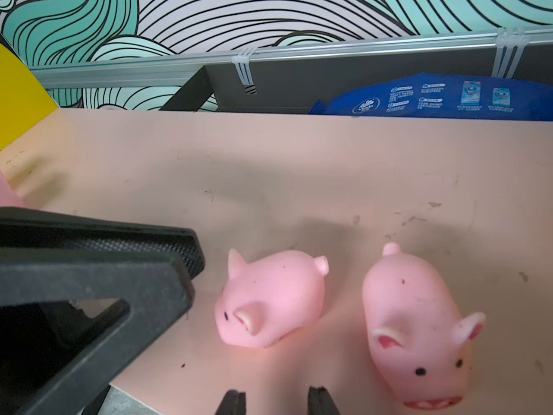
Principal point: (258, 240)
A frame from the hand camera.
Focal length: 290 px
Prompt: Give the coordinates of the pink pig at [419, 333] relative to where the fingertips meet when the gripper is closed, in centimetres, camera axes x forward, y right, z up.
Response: (-0.9, 4.4, 2.4)

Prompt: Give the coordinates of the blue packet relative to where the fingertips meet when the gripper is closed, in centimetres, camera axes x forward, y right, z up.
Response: (16.7, 13.9, 16.9)

